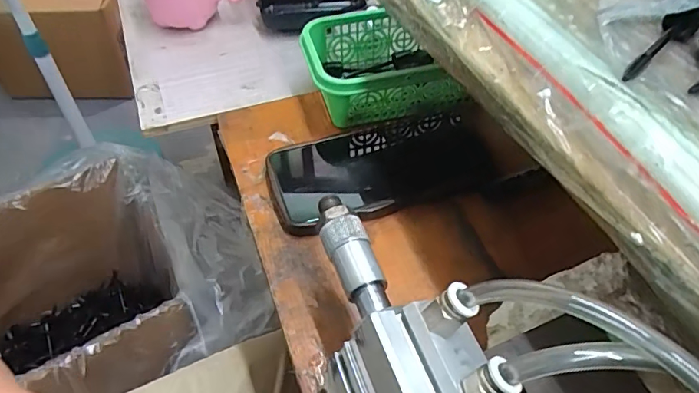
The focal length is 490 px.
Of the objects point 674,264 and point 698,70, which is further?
point 698,70

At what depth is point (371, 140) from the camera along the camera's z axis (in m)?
0.416

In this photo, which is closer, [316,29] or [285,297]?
[285,297]

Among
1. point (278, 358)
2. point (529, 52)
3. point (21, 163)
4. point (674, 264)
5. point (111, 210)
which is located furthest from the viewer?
point (21, 163)

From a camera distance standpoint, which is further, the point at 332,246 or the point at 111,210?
the point at 111,210

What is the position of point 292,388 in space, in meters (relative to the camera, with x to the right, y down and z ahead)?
(-0.052, 0.175, 0.441)

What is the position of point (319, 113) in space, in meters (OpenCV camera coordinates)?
(-0.027, -0.072, 0.426)

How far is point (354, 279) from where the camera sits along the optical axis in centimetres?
23.8

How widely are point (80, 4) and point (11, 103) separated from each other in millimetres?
382

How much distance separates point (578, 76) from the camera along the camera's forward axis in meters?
0.218

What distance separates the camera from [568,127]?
0.212 meters

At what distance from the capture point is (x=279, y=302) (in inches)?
12.08

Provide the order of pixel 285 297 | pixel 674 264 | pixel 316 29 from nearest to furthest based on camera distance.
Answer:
1. pixel 674 264
2. pixel 285 297
3. pixel 316 29

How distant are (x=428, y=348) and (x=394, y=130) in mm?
254

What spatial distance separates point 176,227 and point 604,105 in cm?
49.6

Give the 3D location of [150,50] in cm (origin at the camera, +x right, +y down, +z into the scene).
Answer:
(-20.1, -14.7, 48.0)

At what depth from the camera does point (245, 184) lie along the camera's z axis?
0.369 meters

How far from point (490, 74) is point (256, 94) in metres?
0.248

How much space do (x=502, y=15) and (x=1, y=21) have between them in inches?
61.11

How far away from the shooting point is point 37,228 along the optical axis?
73.2 cm

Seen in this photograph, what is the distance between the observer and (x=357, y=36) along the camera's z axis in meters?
0.426

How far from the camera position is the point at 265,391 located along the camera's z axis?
1.440 feet

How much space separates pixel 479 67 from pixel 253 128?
0.213m
